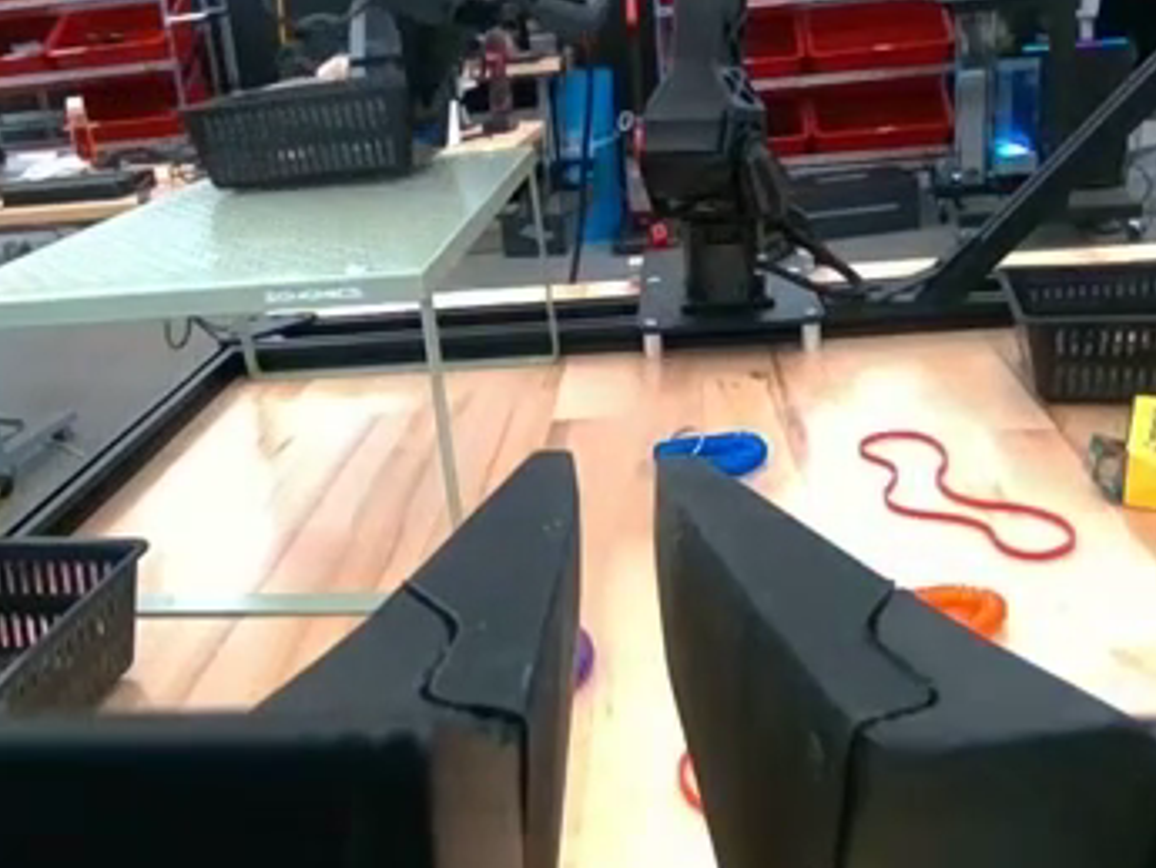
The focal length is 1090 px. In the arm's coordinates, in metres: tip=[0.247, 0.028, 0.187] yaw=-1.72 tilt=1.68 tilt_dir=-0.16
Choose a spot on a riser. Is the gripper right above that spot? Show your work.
Riser: at (279, 269)
Where the gripper would land: below the picture
Offset right in the picture ≈ -0.119 m
Offset up in the picture ≈ 0.347 m
Picture right, in the arm's axes = (cos(yaw), sin(yaw)) = (cos(-1.72), sin(-1.72)) = (-0.149, -0.989)
Picture up, in the arm's axes = (-sin(yaw), cos(yaw)) = (0.989, -0.149)
Move = offset right · picture right + offset up · picture up = -0.119 · (-0.149, -0.989) + 0.347 · (0.989, -0.149) = (0.361, 0.066) m
New position = tip + move = (0.247, 0.028) + (0.361, 0.066) = (0.608, 0.094) m
Length of the move = √(0.361² + 0.066²) = 0.367 m
Lined up (within 0.02 m)? 0.367 ≥ 0.02, so no
